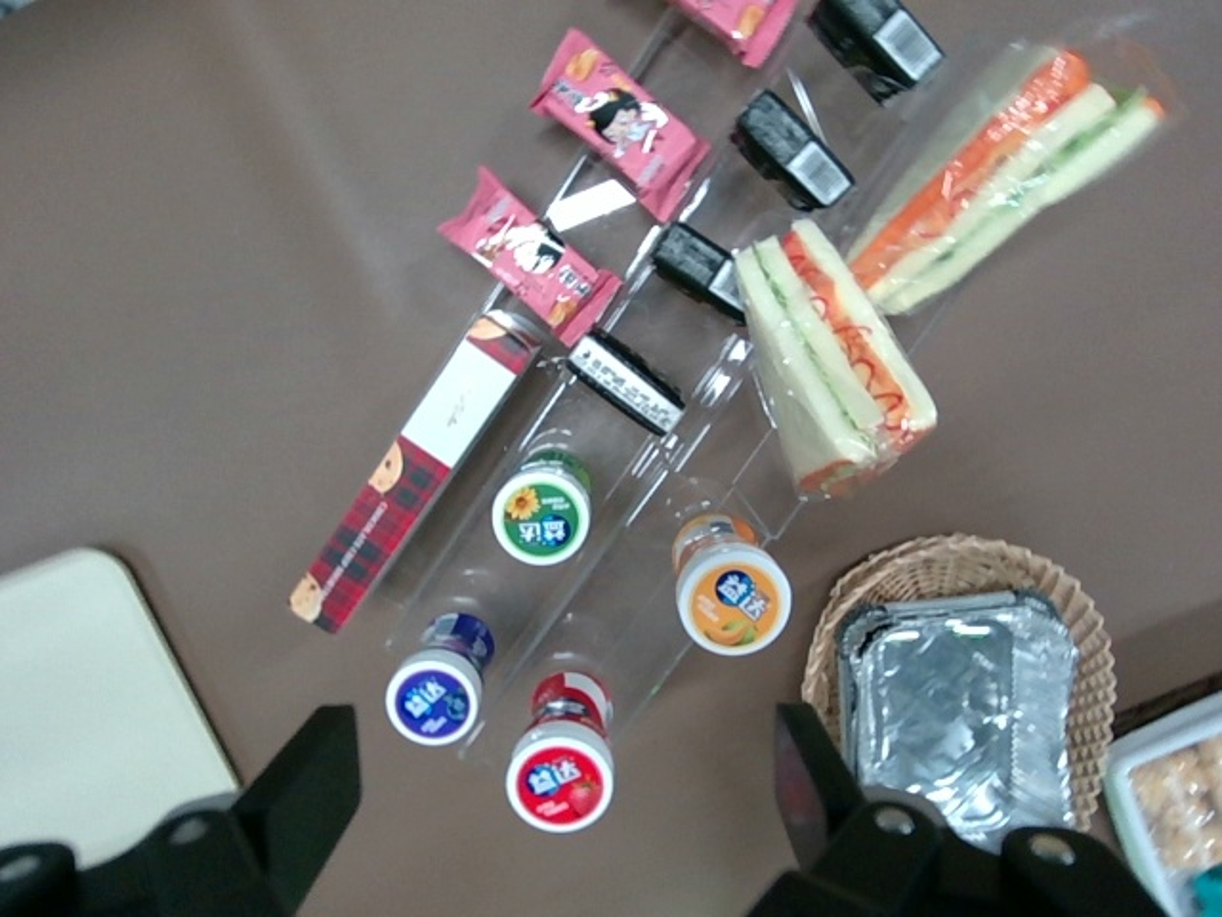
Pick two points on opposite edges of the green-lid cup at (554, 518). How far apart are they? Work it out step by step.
Actual size ≈ 5.6 cm
Edge pixels: (511, 475), (581, 545)
Size in pixels = √((581 - 511)² + (545 - 475)²) = 99 px
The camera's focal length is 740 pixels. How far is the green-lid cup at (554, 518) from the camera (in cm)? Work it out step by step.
Distance = focal length × actual size / size in pixels = 740 × 5.6 / 99 = 41.9 cm
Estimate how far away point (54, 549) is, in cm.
59.8
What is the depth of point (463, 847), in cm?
64.1
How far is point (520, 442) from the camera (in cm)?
56.6
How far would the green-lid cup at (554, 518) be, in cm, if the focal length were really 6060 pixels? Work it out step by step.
Distance = focal length × actual size / size in pixels = 6060 × 5.6 / 99 = 342.8 cm
